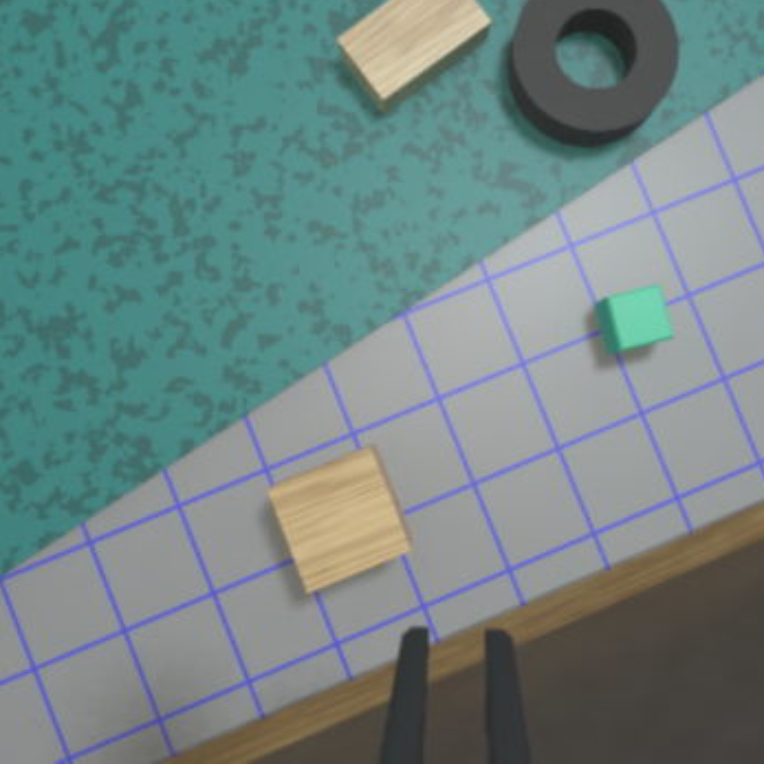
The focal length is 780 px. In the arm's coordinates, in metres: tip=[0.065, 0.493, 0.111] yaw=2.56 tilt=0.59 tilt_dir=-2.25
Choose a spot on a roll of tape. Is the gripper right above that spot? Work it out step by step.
Roll of tape: at (617, 23)
Where the gripper would land: (431, 510)
Error right in the image ~ 0.069 m
Error up in the image ~ 0.195 m
Image right, in the arm's axes = (cos(yaw), sin(yaw)) = (cos(2.56), sin(2.56)) = (-0.836, 0.549)
Image up, in the arm's axes = (-sin(yaw), cos(yaw)) = (-0.549, -0.836)
Move = error right * image right + error up * image up = 0.069 * (-0.836, 0.549) + 0.195 * (-0.549, -0.836) = (-0.165, -0.125) m
Target = tip + move = (0.065, 0.493) + (-0.165, -0.125) = (-0.100, 0.368) m
Distance to move = sqrt((-0.165)**2 + (-0.125)**2) = 0.207 m
Lined up (within 0.02 m)? 0.207 >= 0.02, so no
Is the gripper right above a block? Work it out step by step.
Block: at (342, 518)
Where the gripper would land: (431, 510)
Error right in the image ~ -0.032 m
Error up in the image ~ 0.002 m
Image right, in the arm's axes = (cos(yaw), sin(yaw)) = (cos(2.56), sin(2.56)) = (-0.836, 0.549)
Image up, in the arm's axes = (-sin(yaw), cos(yaw)) = (-0.549, -0.836)
Move = error right * image right + error up * image up = -0.032 * (-0.836, 0.549) + 0.002 * (-0.549, -0.836) = (0.026, -0.019) m
Target = tip + move = (0.065, 0.493) + (0.026, -0.019) = (0.091, 0.474) m
Distance to move = sqrt(0.026**2 + (-0.019)**2) = 0.032 m
Lined up (within 0.02 m)? 0.032 >= 0.02, so no
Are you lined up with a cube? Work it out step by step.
Cube: at (632, 320)
Where the gripper would land: (431, 510)
Error right in the image ~ 0.074 m
Error up in the image ~ 0.076 m
Image right, in the arm's axes = (cos(yaw), sin(yaw)) = (cos(2.56), sin(2.56)) = (-0.836, 0.549)
Image up, in the arm's axes = (-sin(yaw), cos(yaw)) = (-0.549, -0.836)
Move = error right * image right + error up * image up = 0.074 * (-0.836, 0.549) + 0.076 * (-0.549, -0.836) = (-0.104, -0.023) m
Target = tip + move = (0.065, 0.493) + (-0.104, -0.023) = (-0.039, 0.470) m
Distance to move = sqrt((-0.104)**2 + (-0.023)**2) = 0.107 m
Lined up (within 0.02 m)? 0.107 >= 0.02, so no
